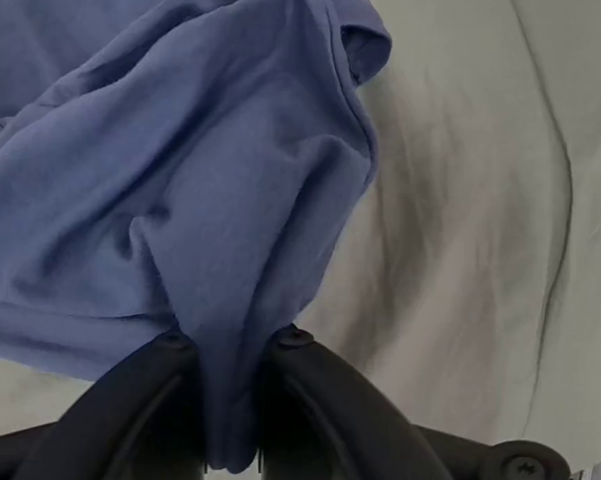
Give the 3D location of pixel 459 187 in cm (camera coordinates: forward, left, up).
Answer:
(14.9, -6.4, 1.8)

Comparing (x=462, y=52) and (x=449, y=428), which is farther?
(x=462, y=52)

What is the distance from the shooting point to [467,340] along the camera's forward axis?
138 mm

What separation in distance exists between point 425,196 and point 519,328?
6.5cm

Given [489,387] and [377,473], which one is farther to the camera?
[489,387]

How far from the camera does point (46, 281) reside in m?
0.14

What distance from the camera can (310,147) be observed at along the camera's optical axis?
0.13 m

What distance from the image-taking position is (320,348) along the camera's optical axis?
94mm

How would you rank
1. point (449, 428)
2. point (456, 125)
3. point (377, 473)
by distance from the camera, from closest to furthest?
point (377, 473) < point (449, 428) < point (456, 125)

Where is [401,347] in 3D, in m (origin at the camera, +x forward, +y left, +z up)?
(0.139, -0.037, -0.040)

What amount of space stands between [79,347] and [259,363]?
9.2cm

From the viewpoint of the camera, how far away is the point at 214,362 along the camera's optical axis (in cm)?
9.8

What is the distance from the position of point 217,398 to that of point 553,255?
0.14 m

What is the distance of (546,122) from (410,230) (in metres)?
0.09

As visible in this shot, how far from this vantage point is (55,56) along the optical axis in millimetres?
172

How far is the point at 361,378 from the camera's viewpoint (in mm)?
84

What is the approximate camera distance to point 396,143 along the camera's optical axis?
0.15 m

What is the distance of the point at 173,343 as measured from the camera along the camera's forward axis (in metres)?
0.09

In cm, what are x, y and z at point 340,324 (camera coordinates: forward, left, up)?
(14.1, -1.5, -3.1)

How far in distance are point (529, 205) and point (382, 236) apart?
0.07 meters

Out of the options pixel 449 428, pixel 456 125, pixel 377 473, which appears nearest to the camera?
pixel 377 473

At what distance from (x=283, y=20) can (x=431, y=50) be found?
78 mm
